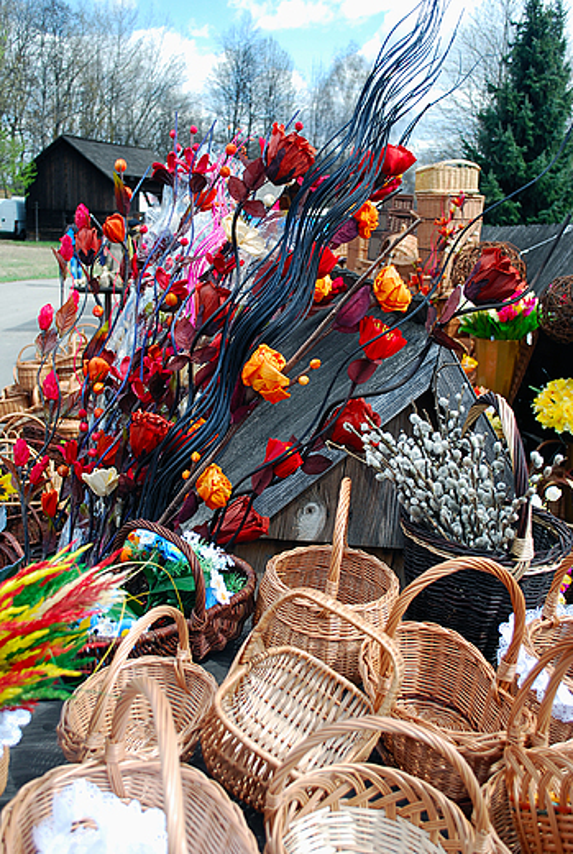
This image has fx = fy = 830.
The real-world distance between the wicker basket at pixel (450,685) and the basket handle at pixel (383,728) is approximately 49cm.
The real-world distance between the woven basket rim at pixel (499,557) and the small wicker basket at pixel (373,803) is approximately 43cm.
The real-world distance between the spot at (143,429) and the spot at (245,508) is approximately 37cm.
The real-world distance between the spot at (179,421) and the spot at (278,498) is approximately 42cm.
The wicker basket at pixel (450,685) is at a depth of 144cm.
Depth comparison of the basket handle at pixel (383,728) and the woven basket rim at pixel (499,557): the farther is the woven basket rim.
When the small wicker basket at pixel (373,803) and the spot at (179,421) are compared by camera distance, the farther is the spot at (179,421).
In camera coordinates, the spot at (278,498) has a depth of 171cm.
